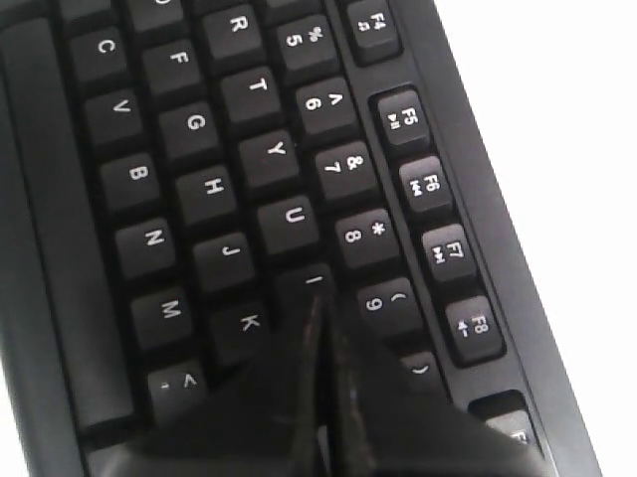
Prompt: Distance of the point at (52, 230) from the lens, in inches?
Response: Somewhere near 5.3 in.

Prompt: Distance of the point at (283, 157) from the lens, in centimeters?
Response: Close to 13.5 cm.

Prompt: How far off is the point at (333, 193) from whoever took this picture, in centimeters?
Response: It's roughly 13.2 cm from the lens.

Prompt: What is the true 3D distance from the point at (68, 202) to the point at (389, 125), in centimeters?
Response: It comes to 9.1 cm.

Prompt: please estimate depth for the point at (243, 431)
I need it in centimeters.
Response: Looks like 5.9 cm.

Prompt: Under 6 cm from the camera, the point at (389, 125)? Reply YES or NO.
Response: NO

